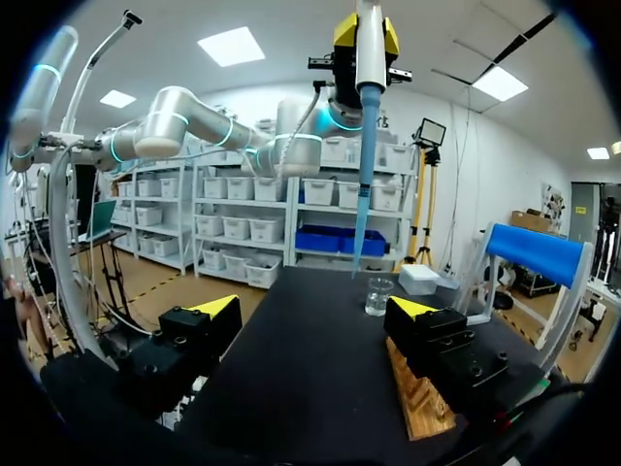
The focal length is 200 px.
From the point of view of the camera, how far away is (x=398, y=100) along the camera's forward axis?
215.3cm

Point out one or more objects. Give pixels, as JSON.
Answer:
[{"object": "rack", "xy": [422, 402]}]

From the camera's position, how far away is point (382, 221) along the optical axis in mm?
2381

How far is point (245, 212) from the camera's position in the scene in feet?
8.163

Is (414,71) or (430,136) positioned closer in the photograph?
(430,136)

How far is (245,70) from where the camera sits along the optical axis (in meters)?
1.944

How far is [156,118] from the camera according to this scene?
324 mm

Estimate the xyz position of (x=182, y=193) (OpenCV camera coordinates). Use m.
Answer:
(-1.649, -0.411, 2.161)

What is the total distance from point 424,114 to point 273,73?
80.96 inches

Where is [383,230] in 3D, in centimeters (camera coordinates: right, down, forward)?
(83.8, 4.8, 239.4)

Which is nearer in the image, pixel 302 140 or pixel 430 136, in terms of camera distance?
pixel 302 140

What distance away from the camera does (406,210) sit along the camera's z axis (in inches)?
85.72

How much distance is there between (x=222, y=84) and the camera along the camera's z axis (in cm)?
224.6

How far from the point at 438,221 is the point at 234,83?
3381 millimetres

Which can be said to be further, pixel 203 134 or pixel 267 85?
pixel 267 85

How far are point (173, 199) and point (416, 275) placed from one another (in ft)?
8.336

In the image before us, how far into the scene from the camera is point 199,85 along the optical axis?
215.5cm

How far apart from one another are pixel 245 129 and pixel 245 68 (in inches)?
86.49
